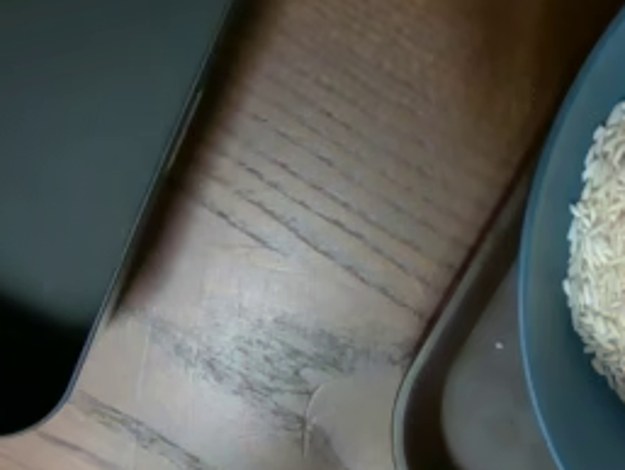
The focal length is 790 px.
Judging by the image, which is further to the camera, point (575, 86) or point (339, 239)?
point (339, 239)

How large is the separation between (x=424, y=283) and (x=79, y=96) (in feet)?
0.359

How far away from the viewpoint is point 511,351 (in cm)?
22.9

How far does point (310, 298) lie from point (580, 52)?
104 mm

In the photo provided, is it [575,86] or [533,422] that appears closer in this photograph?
[575,86]

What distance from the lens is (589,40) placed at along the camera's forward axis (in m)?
0.206

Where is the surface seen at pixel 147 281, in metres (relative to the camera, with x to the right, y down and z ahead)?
(-0.047, 0.014, 0.243)

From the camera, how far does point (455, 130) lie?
0.716 feet

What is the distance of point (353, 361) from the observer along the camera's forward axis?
0.239 m

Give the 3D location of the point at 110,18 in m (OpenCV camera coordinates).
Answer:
(-0.053, -0.058, 0.224)

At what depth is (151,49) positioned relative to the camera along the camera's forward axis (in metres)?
0.224

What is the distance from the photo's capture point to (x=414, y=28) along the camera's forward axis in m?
0.213

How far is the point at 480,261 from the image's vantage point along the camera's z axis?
224 millimetres

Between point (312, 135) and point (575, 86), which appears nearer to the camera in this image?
point (575, 86)

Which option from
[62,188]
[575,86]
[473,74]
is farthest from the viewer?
[62,188]

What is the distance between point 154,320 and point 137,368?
0.017 m

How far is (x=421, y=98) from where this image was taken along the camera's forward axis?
0.218 meters

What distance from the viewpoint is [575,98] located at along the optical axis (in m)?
0.167

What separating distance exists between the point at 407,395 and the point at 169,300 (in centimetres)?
7.6

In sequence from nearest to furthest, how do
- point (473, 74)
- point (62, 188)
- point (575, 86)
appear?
point (575, 86) < point (473, 74) < point (62, 188)

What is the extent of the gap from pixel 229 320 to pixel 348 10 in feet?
0.315

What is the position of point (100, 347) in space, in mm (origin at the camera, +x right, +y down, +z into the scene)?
(-62, 34, 251)

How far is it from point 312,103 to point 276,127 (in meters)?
0.012
